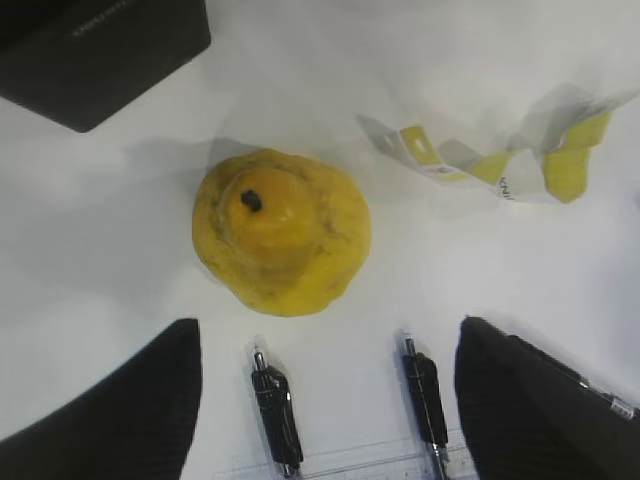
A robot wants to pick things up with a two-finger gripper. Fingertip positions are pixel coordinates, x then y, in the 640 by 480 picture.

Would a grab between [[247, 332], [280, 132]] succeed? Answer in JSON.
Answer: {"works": true}

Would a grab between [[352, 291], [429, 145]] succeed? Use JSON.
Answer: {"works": false, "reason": "slips"}

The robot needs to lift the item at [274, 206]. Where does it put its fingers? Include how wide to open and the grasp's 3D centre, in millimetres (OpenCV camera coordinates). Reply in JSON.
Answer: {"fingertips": [[234, 313], [318, 141]], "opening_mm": 69, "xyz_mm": [-16, 1, 176]}

